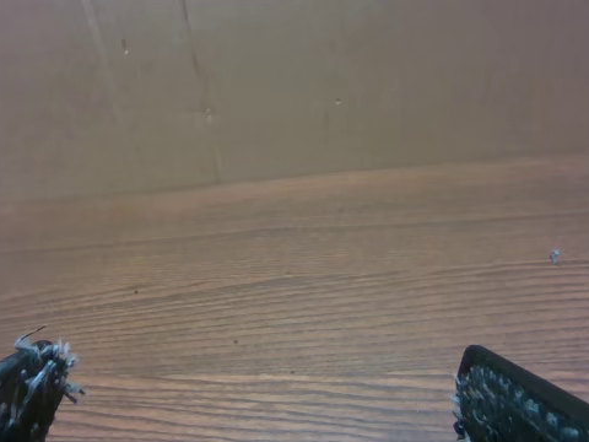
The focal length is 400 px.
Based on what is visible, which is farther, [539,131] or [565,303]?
[539,131]

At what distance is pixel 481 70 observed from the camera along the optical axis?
0.542 m

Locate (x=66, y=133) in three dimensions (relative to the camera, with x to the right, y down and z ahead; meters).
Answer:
(-0.362, -0.140, 0.607)

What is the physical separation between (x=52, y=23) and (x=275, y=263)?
467 mm

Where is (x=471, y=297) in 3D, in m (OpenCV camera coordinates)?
(0.150, 0.065, 0.350)

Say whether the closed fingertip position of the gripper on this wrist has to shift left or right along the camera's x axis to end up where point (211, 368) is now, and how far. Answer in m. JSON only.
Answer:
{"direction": "left", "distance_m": 0.059}

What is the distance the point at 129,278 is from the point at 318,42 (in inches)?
15.15

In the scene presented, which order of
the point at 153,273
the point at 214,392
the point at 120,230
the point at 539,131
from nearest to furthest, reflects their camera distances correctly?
the point at 214,392
the point at 153,273
the point at 120,230
the point at 539,131

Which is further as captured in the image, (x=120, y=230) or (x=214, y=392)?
(x=120, y=230)

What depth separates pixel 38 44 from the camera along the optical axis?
21.51 inches

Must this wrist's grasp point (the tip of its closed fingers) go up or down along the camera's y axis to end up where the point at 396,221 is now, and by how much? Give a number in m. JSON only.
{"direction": "up", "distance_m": 0.034}

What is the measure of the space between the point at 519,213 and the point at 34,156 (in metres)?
0.706

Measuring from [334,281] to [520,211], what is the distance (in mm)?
232

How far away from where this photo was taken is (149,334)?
0.353 metres

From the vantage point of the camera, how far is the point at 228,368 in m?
0.311

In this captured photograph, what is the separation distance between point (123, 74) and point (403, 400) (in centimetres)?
54.8

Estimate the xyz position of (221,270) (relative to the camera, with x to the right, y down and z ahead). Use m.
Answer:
(-0.079, 0.054, 0.426)

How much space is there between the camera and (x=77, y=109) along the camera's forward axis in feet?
1.934

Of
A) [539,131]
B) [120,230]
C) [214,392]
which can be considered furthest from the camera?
[539,131]

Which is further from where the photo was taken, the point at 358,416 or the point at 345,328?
the point at 345,328

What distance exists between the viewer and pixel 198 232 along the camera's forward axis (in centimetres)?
50.6

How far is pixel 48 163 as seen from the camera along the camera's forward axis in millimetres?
634

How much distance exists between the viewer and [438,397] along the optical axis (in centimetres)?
27.2

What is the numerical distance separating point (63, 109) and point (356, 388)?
582 millimetres

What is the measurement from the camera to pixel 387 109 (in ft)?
1.873

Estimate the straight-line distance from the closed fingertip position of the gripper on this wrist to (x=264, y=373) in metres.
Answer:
0.225

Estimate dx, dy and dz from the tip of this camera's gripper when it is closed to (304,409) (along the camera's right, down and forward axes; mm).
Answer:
(14, 95, 179)
